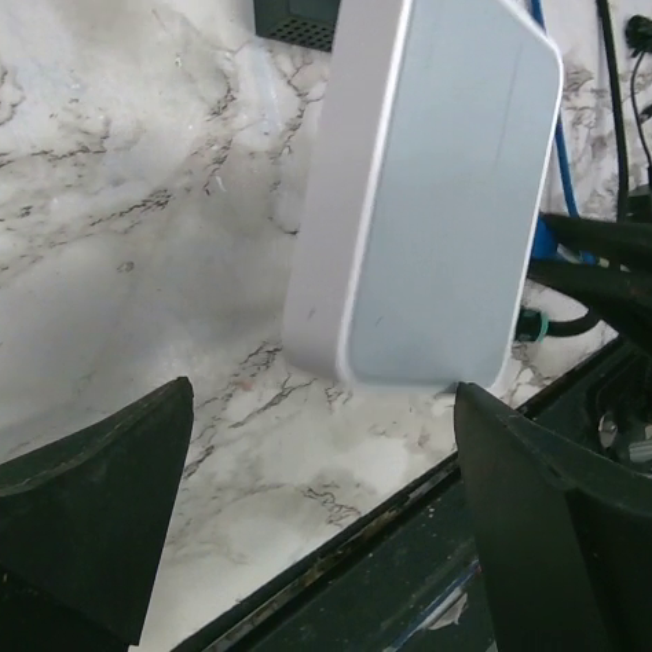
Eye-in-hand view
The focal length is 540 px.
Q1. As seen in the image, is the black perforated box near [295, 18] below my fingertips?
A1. No.

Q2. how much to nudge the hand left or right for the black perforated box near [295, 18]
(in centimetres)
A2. Probably 1.3 cm left.

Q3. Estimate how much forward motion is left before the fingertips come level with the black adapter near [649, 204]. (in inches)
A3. That'd be 10.4 in.

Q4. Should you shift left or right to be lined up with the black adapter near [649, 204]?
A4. I'd say right.

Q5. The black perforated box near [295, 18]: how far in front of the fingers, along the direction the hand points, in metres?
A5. About 0.143 m.

